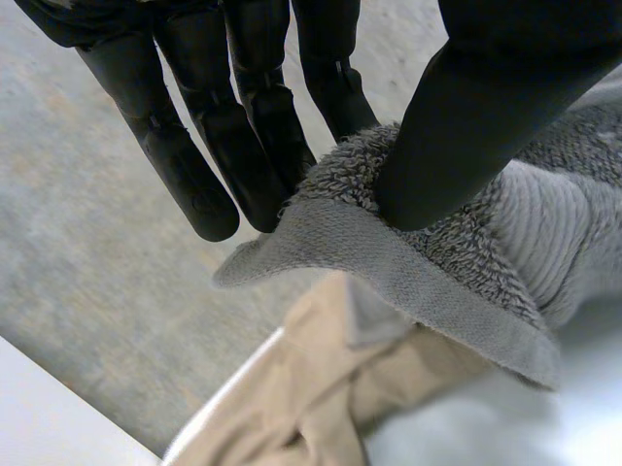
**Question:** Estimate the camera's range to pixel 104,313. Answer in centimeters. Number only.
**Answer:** 54.5

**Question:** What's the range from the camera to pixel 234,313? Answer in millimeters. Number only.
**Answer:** 600

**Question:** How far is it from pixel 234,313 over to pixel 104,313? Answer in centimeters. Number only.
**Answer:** 18.5

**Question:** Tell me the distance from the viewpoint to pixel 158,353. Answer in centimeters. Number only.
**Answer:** 57.0

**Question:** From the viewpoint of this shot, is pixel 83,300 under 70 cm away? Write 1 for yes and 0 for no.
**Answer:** 1

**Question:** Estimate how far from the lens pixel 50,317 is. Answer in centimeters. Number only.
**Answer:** 52.5

